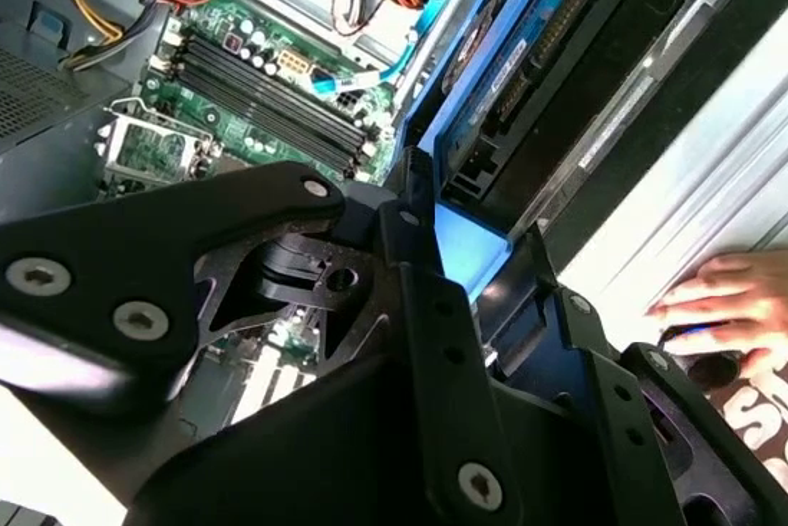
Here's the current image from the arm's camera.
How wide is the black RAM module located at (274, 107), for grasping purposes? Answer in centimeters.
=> 3.4 centimetres
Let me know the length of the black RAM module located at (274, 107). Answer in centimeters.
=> Maybe 13.4 centimetres.
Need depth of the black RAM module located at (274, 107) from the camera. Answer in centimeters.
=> Approximately 38.5 centimetres.
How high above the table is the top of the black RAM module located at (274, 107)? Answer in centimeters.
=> Its top is 1.9 centimetres up.
